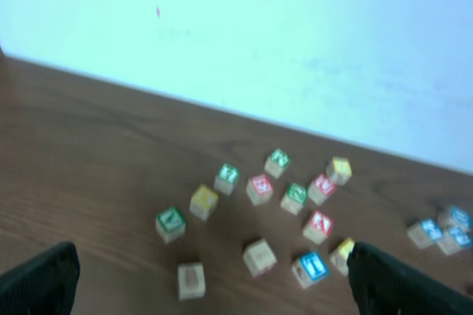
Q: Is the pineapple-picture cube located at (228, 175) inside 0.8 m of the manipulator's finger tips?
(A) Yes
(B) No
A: A
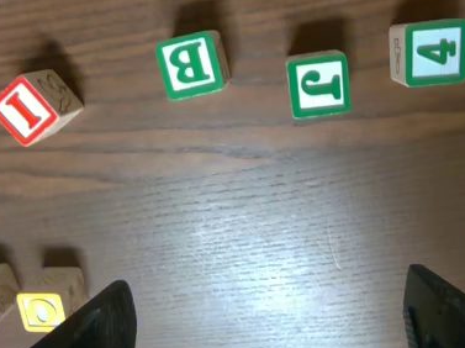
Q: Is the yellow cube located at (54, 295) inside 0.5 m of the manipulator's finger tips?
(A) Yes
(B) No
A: A
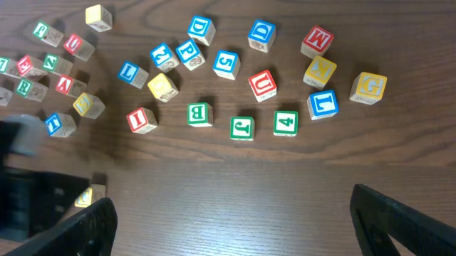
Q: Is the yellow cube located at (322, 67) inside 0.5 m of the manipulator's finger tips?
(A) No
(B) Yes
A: B
